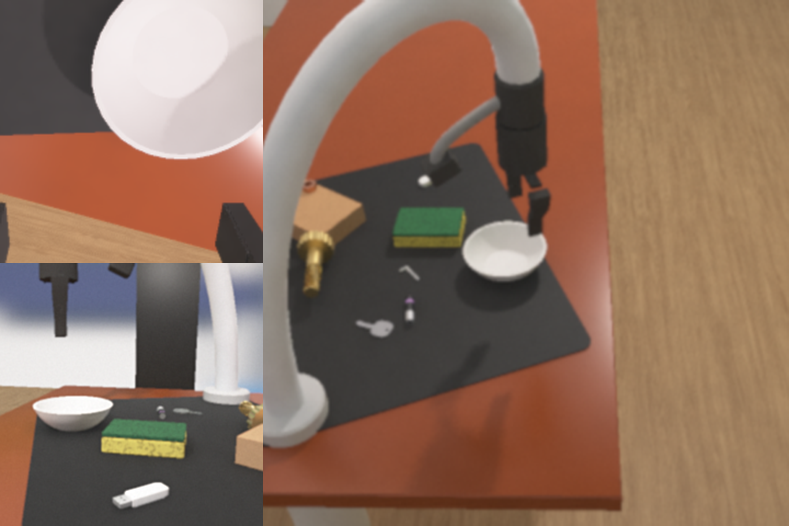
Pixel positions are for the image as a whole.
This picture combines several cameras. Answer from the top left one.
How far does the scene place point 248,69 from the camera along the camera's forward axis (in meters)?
0.237

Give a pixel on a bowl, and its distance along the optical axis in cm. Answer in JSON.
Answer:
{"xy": [195, 61], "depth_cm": 23.8}

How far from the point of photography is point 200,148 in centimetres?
23.9

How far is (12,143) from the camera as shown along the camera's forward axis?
25.2cm

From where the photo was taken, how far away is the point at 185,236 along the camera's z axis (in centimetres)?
31.9

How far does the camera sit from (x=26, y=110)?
0.239 metres

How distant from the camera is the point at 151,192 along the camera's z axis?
0.958ft
